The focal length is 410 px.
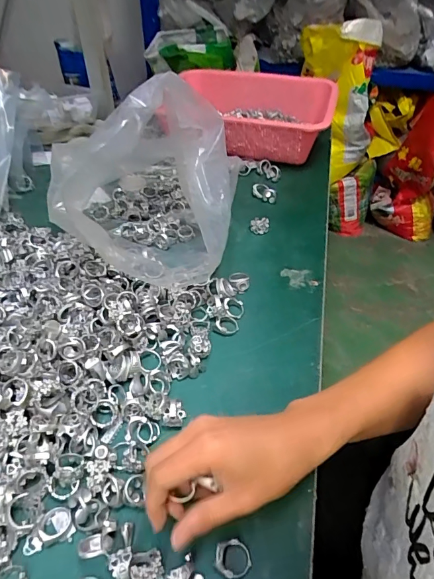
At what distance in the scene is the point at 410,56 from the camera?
1616mm

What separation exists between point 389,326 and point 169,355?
1.274 m

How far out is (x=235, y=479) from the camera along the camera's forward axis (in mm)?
258

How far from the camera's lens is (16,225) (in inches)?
21.77

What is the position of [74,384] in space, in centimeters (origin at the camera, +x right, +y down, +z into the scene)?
(-12.6, 8.4, 36.3)

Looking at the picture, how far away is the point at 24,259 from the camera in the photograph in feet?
1.570

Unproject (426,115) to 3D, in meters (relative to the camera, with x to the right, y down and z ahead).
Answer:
(0.750, -0.622, 1.465)

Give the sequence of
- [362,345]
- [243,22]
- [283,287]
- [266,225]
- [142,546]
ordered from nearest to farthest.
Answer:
[142,546] → [283,287] → [266,225] → [362,345] → [243,22]

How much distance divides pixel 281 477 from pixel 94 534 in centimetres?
14.6

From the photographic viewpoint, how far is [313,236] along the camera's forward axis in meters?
0.562

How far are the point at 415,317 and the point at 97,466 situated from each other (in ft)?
4.790

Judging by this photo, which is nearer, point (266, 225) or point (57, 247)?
point (57, 247)

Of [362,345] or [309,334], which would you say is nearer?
[309,334]

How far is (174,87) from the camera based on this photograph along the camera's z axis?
44.4cm

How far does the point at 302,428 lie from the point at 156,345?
0.190 metres

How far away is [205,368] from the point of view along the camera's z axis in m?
0.404

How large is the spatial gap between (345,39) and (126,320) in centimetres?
140.3

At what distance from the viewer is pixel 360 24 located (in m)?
1.368

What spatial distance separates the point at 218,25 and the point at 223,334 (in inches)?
65.32

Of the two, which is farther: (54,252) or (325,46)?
(325,46)

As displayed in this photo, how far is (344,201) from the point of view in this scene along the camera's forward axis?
1745 mm

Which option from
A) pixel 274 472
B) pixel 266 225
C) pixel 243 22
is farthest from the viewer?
pixel 243 22

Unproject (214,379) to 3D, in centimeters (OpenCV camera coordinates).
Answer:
(-0.3, 8.8, 39.7)
